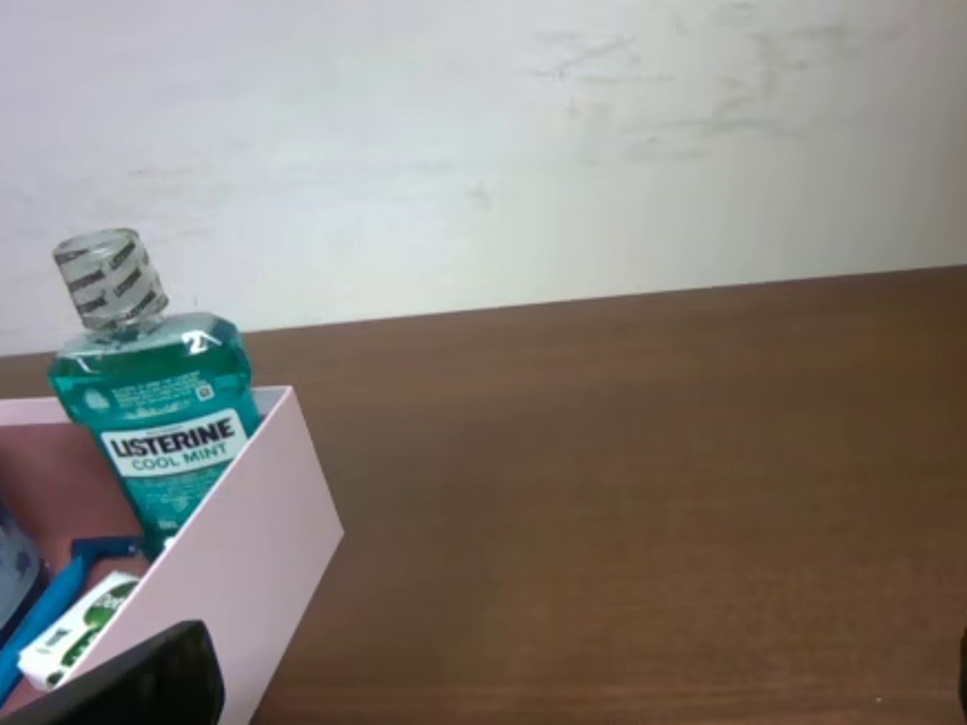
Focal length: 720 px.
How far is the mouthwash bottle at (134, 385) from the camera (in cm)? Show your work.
True size ≈ 7.9 cm
Opposite edges: (73, 420), (236, 329)
Apparent size = √((236 − 73)² + (420 − 329)²) = 187 px
Distance = focal length × true size ÷ apparent size = 720 × 7.9 ÷ 187 = 30.4 cm
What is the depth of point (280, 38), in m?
0.528
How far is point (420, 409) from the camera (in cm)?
49.2
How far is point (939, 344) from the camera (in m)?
0.493
